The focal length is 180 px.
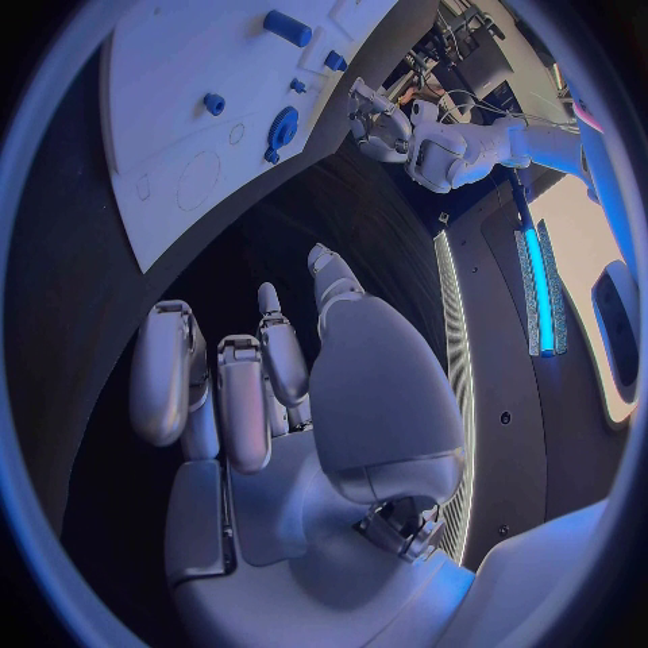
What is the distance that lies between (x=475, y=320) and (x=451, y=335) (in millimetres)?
337

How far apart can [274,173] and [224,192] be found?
19.1cm

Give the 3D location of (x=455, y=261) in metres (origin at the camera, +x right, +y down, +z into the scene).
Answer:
(2.020, -0.745, 2.196)

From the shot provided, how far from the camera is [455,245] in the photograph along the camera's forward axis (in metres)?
2.28

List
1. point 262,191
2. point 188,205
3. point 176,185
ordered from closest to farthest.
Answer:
1. point 176,185
2. point 188,205
3. point 262,191

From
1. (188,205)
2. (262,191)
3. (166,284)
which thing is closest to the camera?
(188,205)

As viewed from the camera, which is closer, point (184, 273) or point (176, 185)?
point (176, 185)

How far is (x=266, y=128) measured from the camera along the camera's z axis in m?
0.19

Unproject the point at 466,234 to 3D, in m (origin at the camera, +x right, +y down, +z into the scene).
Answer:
(2.255, -1.103, 2.125)

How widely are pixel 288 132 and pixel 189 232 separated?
0.638 feet

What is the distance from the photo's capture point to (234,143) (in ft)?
0.54

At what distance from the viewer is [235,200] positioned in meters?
0.29

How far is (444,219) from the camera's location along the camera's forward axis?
2.48m

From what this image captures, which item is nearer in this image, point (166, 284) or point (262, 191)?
point (166, 284)

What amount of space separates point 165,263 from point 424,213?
3.34m

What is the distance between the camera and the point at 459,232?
2.27m

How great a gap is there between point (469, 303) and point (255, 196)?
97.77 inches

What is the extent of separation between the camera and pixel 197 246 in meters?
0.26

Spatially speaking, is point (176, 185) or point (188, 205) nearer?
point (176, 185)

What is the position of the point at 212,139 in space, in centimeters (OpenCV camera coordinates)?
(-11.0, -15.1, 13.0)

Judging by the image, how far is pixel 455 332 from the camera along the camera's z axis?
1845 millimetres

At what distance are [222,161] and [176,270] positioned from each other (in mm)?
157

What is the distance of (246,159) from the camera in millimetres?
209
